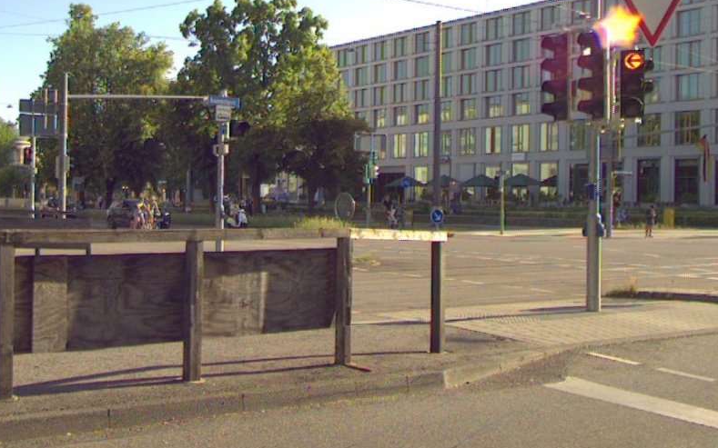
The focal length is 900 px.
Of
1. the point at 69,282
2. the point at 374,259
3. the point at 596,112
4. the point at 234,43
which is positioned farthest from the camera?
the point at 234,43

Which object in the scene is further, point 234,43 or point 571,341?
point 234,43

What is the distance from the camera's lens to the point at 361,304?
1188 cm

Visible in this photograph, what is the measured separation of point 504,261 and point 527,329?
35.2 ft

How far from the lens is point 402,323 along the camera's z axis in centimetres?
1002

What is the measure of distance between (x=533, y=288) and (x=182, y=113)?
5750cm

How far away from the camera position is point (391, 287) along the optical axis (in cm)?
1438

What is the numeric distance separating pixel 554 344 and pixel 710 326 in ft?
8.40

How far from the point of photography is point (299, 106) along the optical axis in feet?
192

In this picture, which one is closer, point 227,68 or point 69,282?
point 69,282

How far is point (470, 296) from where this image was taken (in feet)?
43.3

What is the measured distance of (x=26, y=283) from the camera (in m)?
5.54

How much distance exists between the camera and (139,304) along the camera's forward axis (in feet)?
20.2

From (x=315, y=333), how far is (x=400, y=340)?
32.7 inches

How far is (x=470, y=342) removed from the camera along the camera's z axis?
8.70m

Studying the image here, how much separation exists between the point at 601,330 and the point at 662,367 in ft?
5.75

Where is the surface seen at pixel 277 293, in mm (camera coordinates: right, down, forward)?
(-655, 517, 7039)

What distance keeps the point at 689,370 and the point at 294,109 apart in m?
51.1

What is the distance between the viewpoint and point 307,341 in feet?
27.1

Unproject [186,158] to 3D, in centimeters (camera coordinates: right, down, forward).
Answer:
(-1402, -511, 7128)

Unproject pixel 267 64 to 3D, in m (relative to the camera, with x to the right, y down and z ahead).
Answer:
(-6.90, -11.44, 66.25)

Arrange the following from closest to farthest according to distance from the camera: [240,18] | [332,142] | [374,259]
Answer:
1. [374,259]
2. [332,142]
3. [240,18]

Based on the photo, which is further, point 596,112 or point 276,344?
point 596,112
